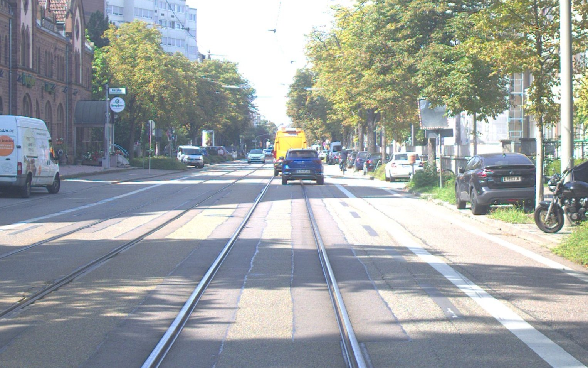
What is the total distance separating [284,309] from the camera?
40.6ft

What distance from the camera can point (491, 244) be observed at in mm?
21497

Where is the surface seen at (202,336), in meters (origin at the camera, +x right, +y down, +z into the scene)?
(-0.73, 1.20, 10.58)

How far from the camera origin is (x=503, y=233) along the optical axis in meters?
24.8

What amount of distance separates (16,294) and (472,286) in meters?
4.84

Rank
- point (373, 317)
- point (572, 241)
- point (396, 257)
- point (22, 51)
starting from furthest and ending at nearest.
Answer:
1. point (22, 51)
2. point (572, 241)
3. point (396, 257)
4. point (373, 317)

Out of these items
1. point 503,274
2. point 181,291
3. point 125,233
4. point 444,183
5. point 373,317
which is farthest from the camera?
point 444,183

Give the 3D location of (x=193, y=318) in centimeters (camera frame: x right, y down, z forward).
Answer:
(-91, 120, 1191)

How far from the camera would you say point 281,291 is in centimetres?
1367

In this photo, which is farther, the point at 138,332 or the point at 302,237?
the point at 302,237

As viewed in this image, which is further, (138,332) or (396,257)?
(396,257)

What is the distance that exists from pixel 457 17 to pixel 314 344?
4046 cm

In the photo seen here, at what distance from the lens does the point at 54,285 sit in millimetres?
14254

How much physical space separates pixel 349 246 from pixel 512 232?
6.31m

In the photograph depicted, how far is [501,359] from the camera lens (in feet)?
31.1

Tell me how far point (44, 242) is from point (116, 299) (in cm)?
801

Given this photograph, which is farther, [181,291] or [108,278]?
[108,278]

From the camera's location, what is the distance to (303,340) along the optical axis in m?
10.5

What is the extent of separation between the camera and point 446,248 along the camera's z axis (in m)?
20.3

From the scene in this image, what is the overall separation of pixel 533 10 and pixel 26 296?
18.9 meters

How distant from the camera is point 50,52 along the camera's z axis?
76392 mm

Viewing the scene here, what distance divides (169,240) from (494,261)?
5564mm

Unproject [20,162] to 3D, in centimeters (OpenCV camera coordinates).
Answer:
(-856, -65, 4132)
